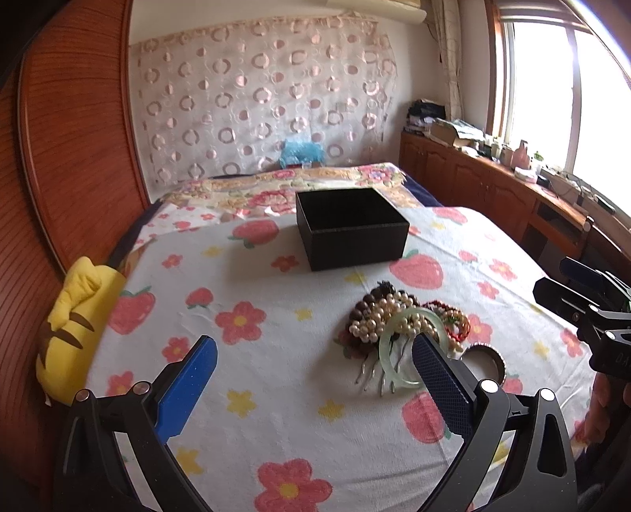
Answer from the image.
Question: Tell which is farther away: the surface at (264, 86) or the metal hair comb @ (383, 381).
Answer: The surface at (264, 86).

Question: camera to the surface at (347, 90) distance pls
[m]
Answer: 1.65 meters from the camera.

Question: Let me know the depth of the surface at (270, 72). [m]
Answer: 1.46 meters from the camera.

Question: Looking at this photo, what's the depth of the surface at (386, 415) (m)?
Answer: Roughly 0.16 meters from the viewpoint.

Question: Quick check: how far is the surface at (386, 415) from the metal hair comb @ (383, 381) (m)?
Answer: Close to 0.03 meters.

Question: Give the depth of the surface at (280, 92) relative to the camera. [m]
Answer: I'd estimate 1.59 meters.

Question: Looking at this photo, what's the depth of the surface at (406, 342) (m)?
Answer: Close to 0.21 meters.

